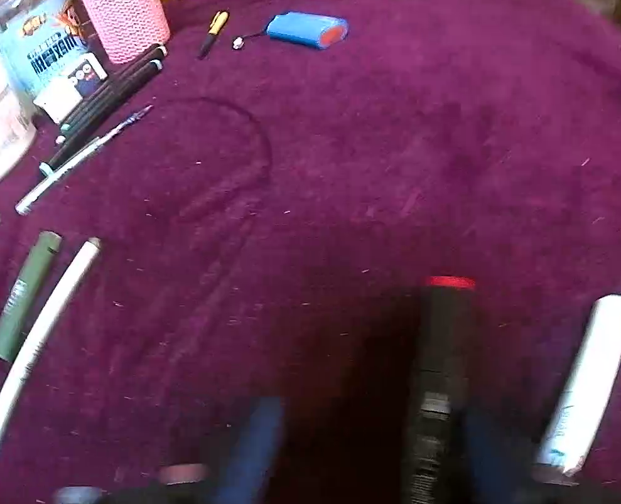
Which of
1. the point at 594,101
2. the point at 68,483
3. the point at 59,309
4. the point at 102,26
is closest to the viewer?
the point at 68,483

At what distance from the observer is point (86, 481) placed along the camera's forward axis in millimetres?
121

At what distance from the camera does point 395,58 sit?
253 mm

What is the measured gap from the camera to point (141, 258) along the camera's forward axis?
183mm

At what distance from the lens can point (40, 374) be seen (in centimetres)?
15.6

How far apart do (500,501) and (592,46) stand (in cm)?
36.9

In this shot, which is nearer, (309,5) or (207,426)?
(207,426)

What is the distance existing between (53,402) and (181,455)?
80 millimetres

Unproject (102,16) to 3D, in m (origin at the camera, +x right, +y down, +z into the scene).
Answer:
(-0.229, -0.254, 0.311)

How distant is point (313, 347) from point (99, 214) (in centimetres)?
16.3

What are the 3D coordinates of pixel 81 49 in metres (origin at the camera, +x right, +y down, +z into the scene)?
(-0.270, -0.239, 0.344)

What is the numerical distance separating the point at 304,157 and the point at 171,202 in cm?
7.6

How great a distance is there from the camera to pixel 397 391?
123mm

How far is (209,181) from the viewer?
20.5 cm

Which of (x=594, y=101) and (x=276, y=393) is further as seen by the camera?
(x=594, y=101)

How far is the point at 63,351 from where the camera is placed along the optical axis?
16.1 cm

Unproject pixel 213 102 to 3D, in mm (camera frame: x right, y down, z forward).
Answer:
(-72, -108, 259)

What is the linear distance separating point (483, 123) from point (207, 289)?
0.17 metres

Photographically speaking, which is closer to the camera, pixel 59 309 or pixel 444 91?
pixel 59 309

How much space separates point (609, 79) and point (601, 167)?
0.12 meters

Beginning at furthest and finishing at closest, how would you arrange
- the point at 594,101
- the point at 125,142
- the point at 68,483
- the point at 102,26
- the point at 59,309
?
the point at 102,26 → the point at 125,142 → the point at 594,101 → the point at 59,309 → the point at 68,483

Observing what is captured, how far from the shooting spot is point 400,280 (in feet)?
0.48

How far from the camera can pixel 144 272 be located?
177mm
